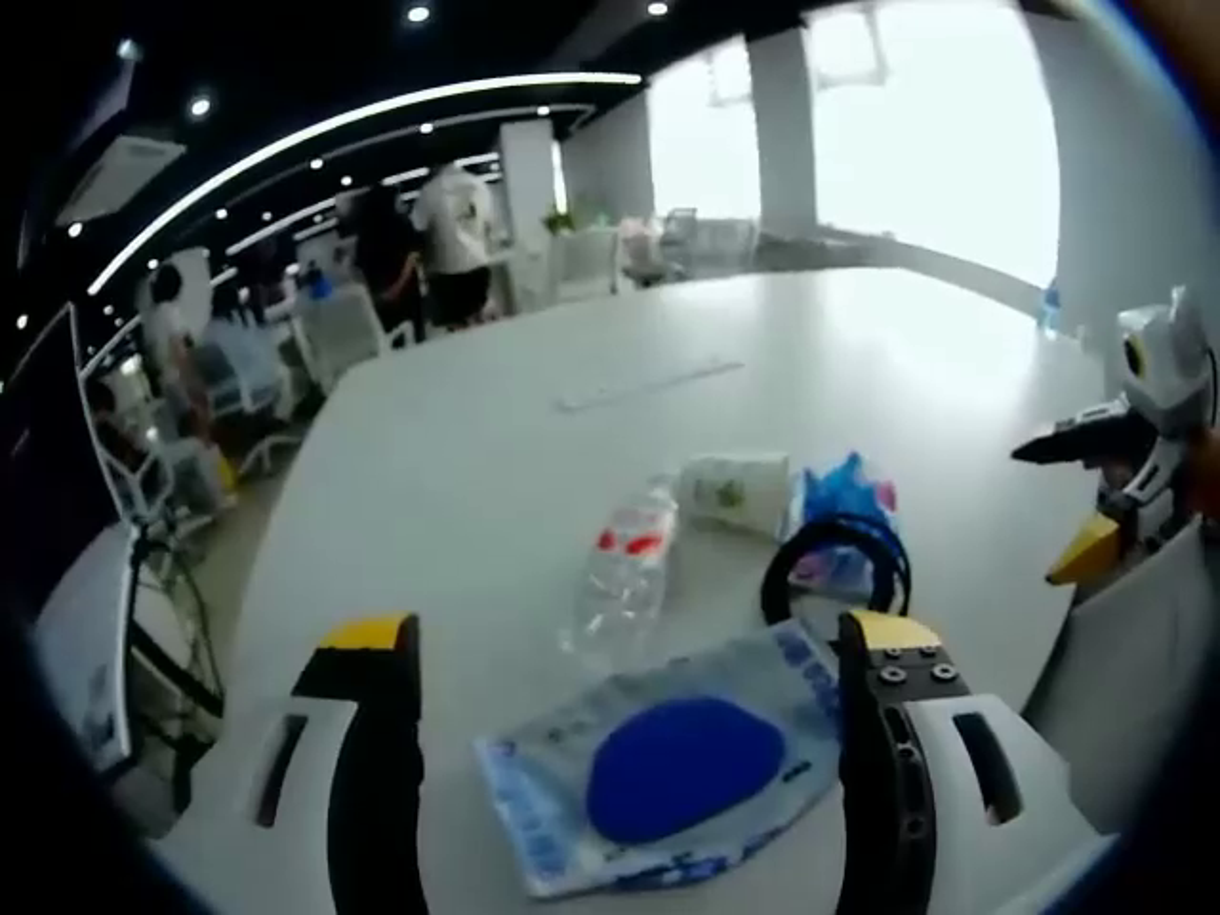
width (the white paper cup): 55mm
